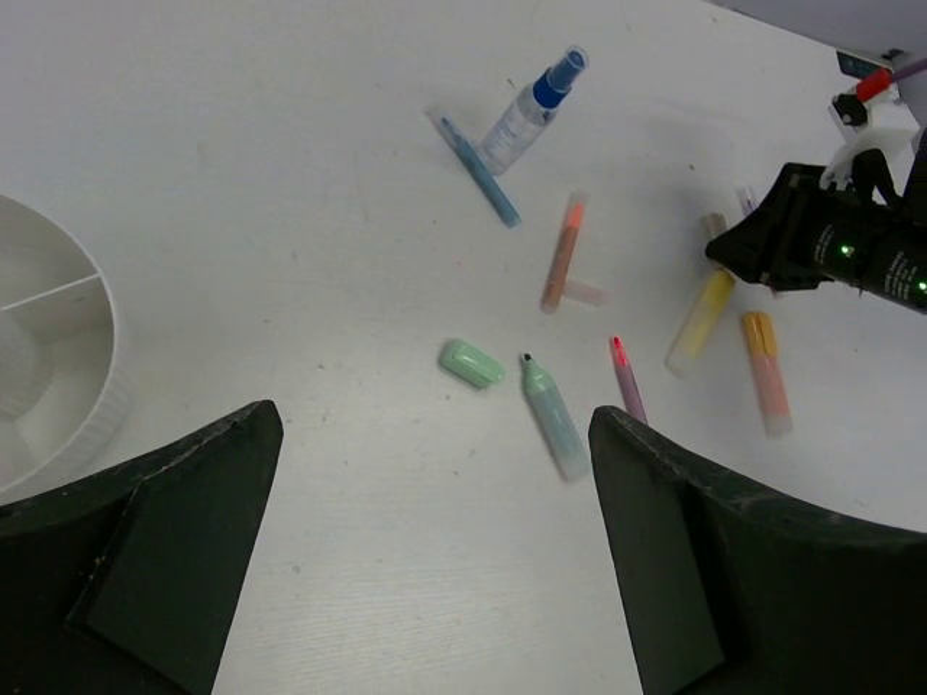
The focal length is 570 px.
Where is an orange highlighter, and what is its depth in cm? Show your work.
Pixel: (758, 325)
Endpoints: (754, 311), (781, 434)
Size in pixels = sqrt((781 - 754)**2 + (434 - 311)**2) = 126 px
Real size ~ 11.9 cm
Distance = focal length * real size / size in pixels = 570 * 11.9 / 126 = 53.8 cm
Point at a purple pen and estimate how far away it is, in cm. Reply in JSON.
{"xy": [623, 365], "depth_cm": 47.9}
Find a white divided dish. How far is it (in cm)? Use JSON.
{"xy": [63, 340], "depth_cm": 31.5}
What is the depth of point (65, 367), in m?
0.322
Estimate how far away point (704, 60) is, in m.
0.613
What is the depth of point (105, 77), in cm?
38.0
